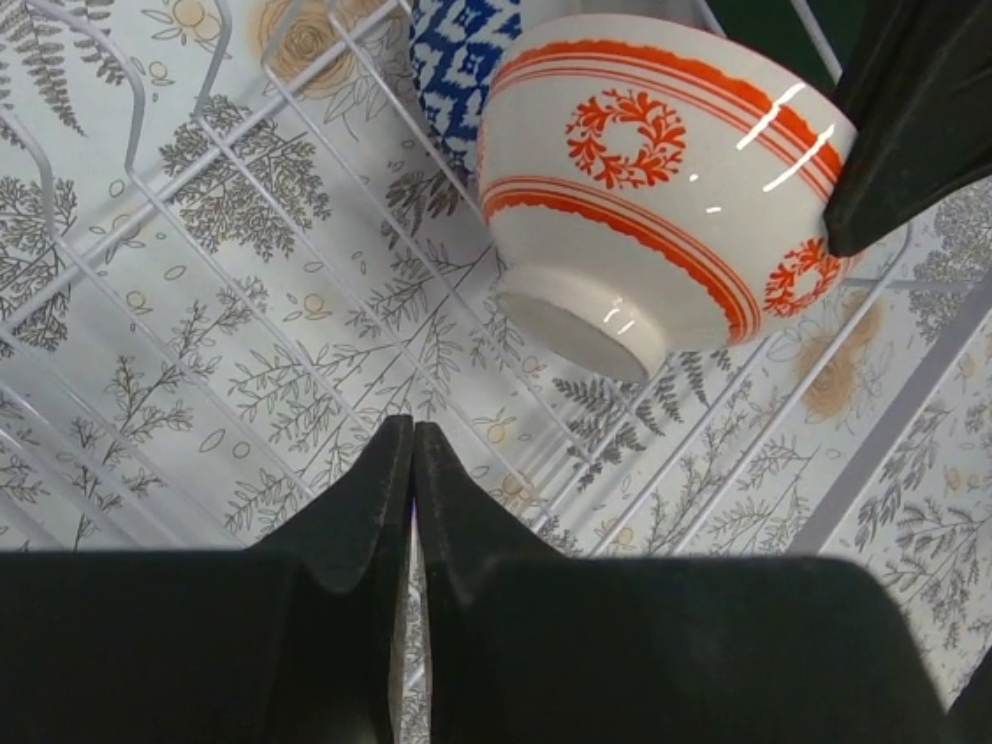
Prompt: What does the orange patterned bowl measure across? In cm, please. Tell me briefly.
Response: Just about 8.2 centimeters.

Prompt: Camera-to-orange patterned bowl range? In cm, please. Tell me briefly.
Response: 15.1 centimeters or so.

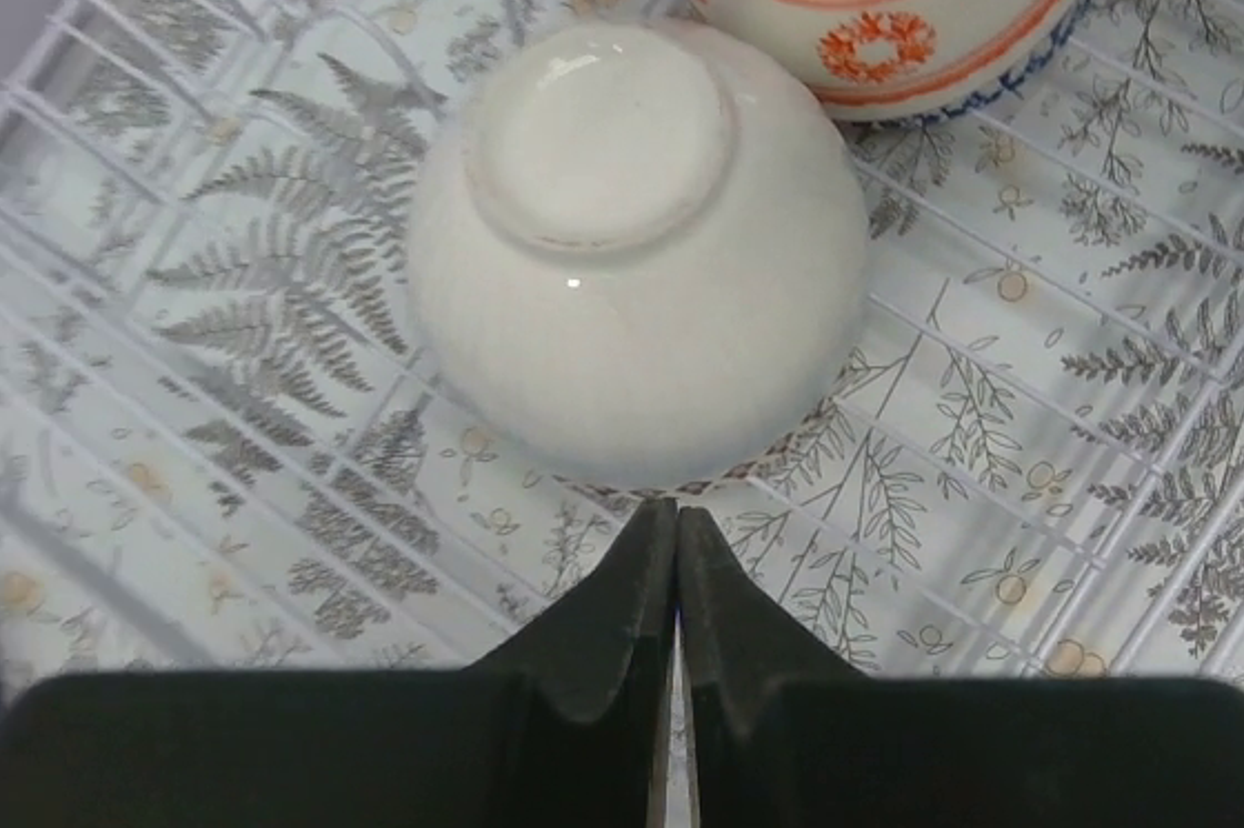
Prompt: What does the white bowl located at (640, 231) measure across? In cm, please. Tell me briefly.
Response: Just about 10.3 centimeters.

Prompt: Camera-to-white bowl located at (640, 231) range? In cm, please. Tell me briefly.
Response: 16.8 centimeters or so.

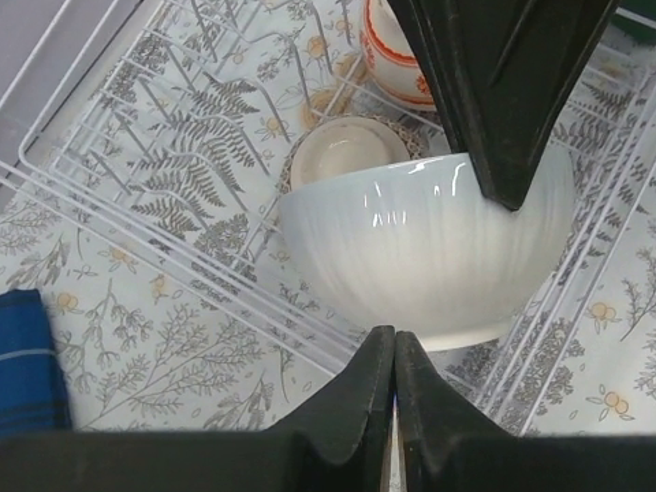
Prompt: Camera-to-rack range? In cm, please. Tell me briefly.
Response: 42.4 centimeters or so.

